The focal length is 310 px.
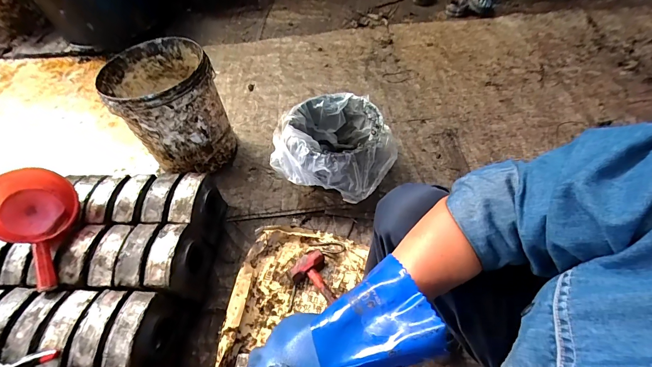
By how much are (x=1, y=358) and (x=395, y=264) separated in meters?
0.81

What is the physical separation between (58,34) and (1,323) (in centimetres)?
154.0

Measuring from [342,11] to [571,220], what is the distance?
142.9 cm

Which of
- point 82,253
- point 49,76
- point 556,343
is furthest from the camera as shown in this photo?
point 49,76

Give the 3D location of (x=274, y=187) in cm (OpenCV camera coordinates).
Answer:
(-16.7, 1.1, 101.8)

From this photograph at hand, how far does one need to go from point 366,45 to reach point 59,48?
1.48 metres

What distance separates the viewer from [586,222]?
0.24 m

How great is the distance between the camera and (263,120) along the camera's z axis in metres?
1.19

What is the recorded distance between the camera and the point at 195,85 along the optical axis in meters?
0.85

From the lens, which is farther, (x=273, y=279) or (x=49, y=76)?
(x=49, y=76)

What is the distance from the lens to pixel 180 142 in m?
0.92

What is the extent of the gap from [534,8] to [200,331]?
4.896ft

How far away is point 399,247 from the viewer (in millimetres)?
353

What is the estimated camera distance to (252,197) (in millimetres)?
1006

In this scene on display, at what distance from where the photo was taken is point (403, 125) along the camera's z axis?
1069 millimetres

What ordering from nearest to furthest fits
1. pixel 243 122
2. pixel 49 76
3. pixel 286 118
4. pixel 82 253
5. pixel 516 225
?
pixel 516 225 → pixel 82 253 → pixel 286 118 → pixel 243 122 → pixel 49 76

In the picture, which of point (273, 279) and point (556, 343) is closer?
point (556, 343)

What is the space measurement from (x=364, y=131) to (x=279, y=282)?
1.714 feet

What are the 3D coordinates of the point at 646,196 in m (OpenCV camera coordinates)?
(0.205, 0.008, 0.201)

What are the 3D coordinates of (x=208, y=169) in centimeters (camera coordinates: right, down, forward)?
(-38.2, -4.7, 102.2)

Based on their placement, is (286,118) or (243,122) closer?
(286,118)

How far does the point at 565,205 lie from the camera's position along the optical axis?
248 mm

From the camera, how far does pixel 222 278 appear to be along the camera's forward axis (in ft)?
2.85
